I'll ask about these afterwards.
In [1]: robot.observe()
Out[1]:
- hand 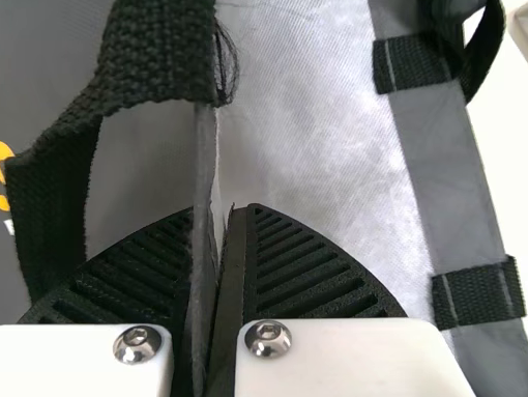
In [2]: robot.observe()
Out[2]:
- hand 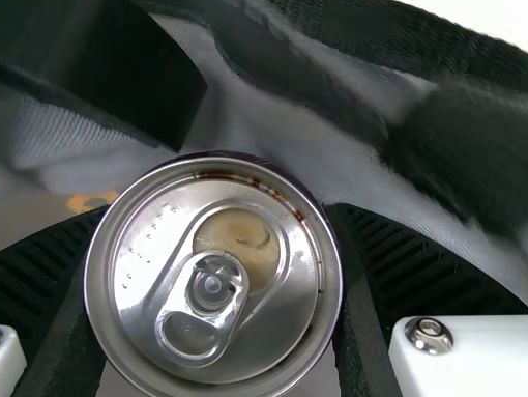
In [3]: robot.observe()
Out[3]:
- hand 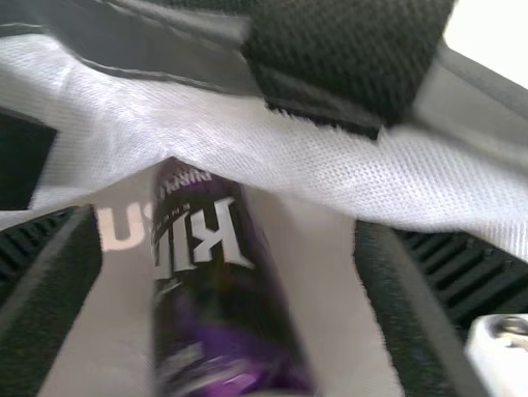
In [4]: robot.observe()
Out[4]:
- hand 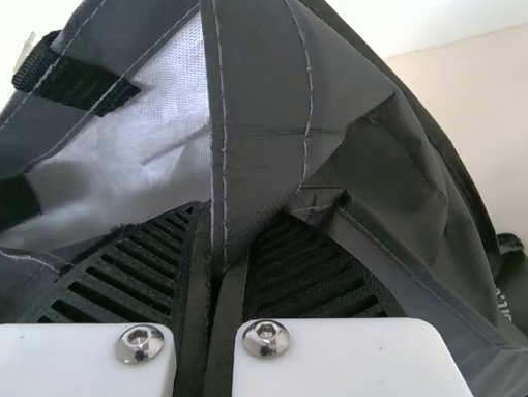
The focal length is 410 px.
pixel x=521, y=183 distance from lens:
38.0 cm
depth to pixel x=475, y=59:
45.2 cm
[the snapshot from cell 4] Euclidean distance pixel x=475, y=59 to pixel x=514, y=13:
5.7 cm
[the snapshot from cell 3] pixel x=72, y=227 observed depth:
10.2 cm
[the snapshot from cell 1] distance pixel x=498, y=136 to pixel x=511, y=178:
4.0 cm
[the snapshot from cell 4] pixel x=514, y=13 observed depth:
41.0 cm
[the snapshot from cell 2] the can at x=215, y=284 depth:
8.4 cm
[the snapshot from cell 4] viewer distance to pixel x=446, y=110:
45.8 cm
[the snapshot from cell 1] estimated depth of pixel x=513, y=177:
36.6 cm
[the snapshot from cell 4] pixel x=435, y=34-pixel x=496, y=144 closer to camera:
pixel x=496, y=144
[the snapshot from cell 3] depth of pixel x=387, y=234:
9.7 cm
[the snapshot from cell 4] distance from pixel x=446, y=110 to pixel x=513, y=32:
10.2 cm
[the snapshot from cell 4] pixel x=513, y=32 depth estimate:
42.8 cm
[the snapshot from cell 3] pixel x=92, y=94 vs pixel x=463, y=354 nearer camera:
pixel x=463, y=354
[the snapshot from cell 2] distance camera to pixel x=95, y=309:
8.2 cm
